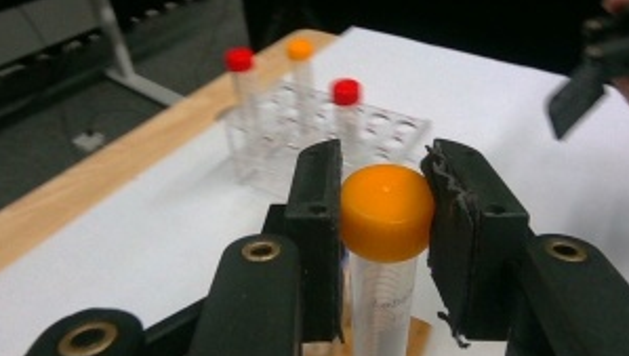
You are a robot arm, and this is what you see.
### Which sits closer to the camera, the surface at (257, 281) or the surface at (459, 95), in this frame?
surface at (257, 281)

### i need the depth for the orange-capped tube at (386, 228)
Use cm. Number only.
8.3

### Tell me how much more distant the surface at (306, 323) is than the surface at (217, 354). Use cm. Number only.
2.8

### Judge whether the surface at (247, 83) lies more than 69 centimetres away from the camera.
no

